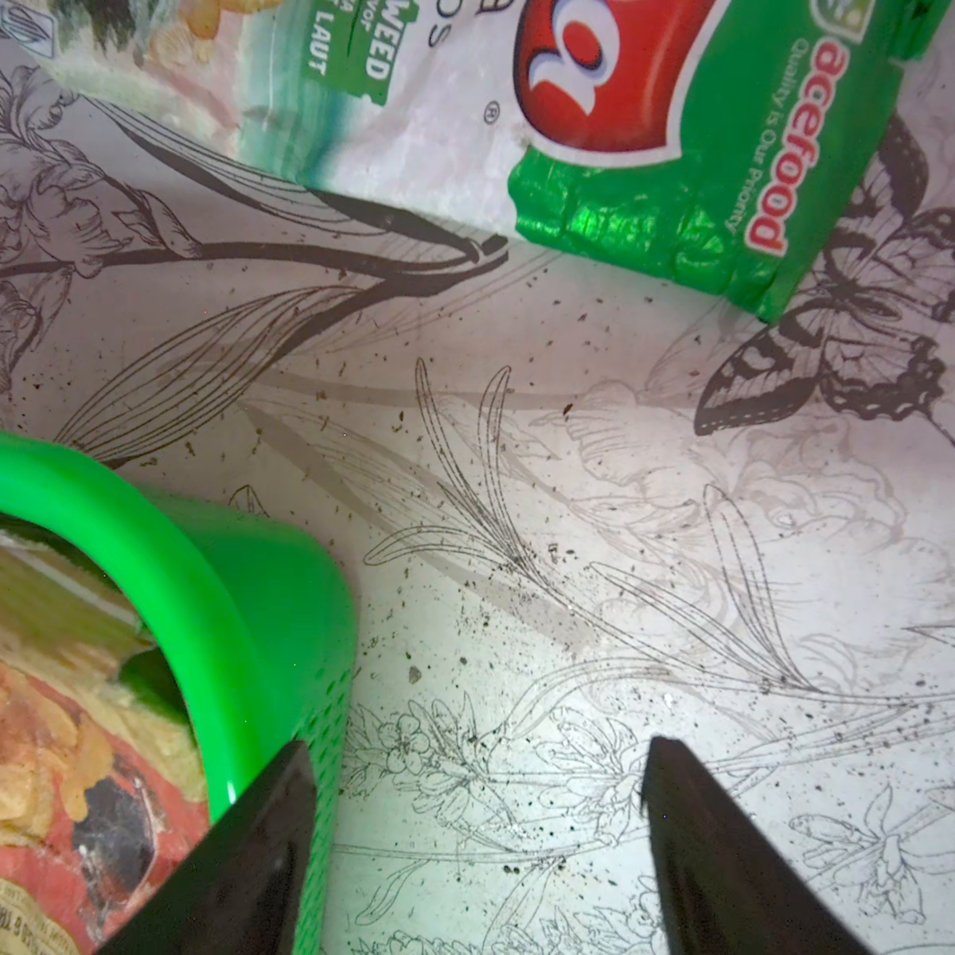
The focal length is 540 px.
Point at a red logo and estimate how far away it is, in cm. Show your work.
Pixel: (605, 61)
Endpoints: (515, 82), (690, 82)
Size in the image = 690 - 515 = 175 px
Physical size ≈ 4.5 cm
Distance = focal length * physical size / size in the image = 540 * 4.5 / 175 = 13.9 cm
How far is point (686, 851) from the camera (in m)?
0.079
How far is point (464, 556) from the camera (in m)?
0.187
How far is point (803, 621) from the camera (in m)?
0.156
